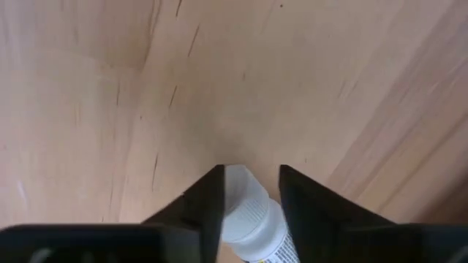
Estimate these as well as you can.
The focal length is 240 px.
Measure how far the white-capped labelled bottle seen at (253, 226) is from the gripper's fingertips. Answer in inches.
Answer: ~1.1 inches
